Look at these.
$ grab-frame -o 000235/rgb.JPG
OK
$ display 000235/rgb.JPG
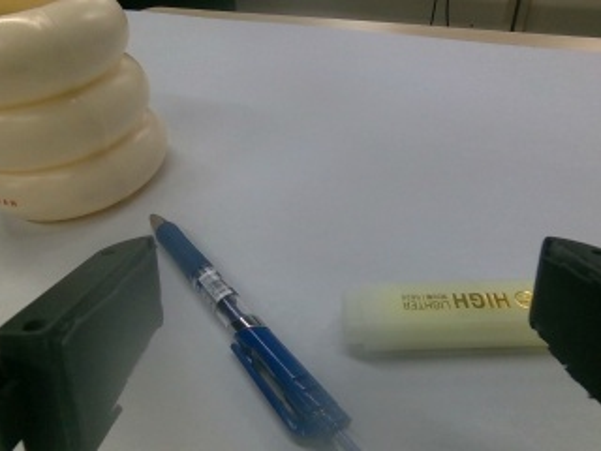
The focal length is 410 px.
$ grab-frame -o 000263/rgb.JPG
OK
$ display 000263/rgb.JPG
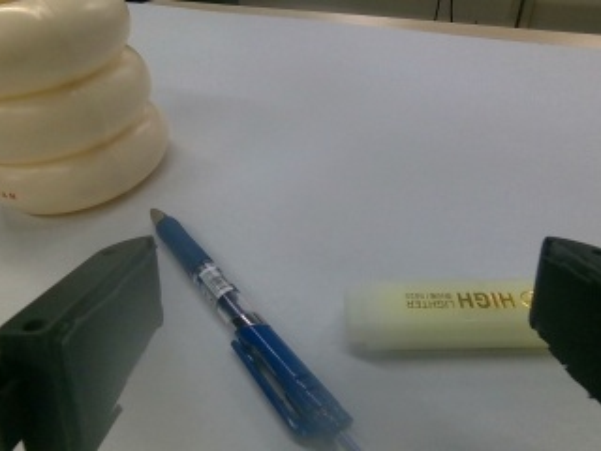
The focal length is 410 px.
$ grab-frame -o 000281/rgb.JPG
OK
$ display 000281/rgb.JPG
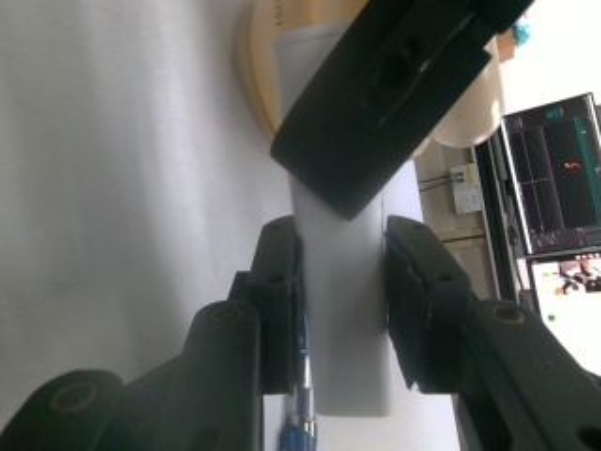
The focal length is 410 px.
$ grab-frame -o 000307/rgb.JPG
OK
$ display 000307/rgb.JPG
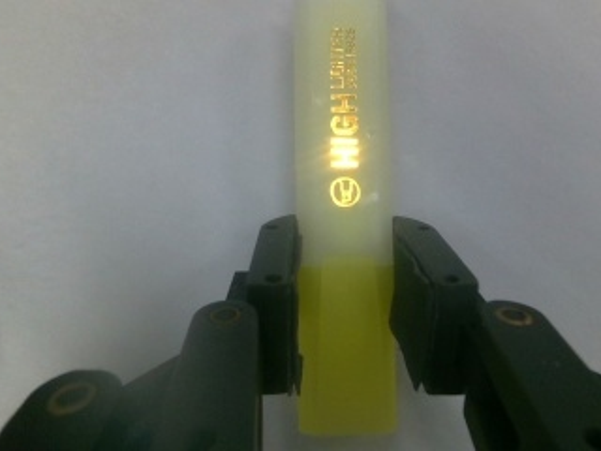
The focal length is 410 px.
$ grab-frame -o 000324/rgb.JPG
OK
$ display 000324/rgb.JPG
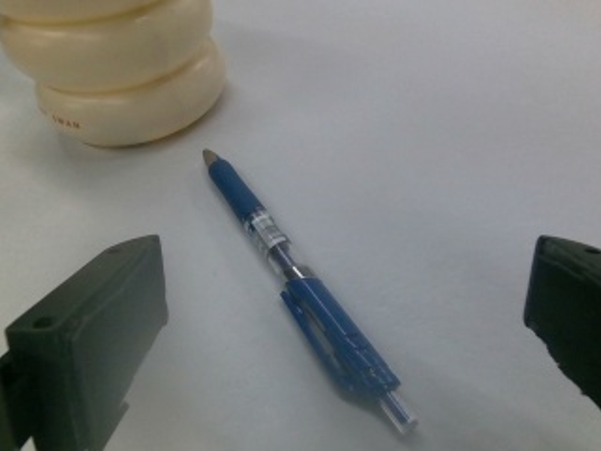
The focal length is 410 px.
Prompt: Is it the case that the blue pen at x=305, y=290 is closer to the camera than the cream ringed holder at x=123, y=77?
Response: Yes

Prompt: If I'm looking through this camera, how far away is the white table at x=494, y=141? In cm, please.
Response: Approx. 19.9cm

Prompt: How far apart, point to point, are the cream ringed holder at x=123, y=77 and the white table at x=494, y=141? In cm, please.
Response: Approx. 17.9cm

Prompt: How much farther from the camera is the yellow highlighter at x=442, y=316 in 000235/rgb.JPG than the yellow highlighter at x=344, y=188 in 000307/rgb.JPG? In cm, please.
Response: 5.3cm

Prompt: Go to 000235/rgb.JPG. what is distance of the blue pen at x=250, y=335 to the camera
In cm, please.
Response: Approx. 14.3cm

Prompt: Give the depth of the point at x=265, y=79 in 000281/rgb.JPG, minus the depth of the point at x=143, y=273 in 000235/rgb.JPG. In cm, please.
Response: 9.9cm

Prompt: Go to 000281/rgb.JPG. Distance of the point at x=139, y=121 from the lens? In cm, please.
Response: Approx. 12.2cm

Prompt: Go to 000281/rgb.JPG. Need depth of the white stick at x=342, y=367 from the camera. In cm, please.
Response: Approx. 9.5cm

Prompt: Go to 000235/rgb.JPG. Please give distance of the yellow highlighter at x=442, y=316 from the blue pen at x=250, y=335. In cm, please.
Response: Approx. 6.6cm

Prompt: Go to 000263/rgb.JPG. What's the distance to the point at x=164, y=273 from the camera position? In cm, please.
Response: Approx. 17.9cm

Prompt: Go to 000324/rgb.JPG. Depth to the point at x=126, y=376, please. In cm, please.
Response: Approx. 7.5cm

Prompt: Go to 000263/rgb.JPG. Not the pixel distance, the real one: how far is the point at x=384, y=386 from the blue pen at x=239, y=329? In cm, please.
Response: Approx. 5.3cm

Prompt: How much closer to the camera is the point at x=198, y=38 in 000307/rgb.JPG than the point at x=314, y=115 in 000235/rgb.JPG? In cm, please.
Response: 15.9cm

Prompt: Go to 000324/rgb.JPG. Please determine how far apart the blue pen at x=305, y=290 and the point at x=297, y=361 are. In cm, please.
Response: Approx. 2.3cm

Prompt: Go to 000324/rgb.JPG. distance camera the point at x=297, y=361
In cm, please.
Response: Approx. 13.4cm

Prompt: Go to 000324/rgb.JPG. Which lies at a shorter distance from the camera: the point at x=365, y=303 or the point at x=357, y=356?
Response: The point at x=357, y=356

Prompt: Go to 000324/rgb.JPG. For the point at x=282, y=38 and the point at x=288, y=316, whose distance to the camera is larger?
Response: The point at x=282, y=38

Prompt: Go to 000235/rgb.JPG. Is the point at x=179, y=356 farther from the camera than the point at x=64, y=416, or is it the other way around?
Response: The point at x=179, y=356

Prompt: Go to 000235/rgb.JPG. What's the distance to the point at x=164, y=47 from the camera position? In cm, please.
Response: Approx. 43.0cm

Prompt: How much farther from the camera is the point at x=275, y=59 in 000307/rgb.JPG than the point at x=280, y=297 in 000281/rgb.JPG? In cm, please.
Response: 5.0cm

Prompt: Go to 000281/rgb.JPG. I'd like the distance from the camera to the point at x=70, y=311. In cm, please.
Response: Approx. 9.5cm

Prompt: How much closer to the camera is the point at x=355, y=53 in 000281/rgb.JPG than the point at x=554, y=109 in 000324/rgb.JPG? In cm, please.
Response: 15.0cm

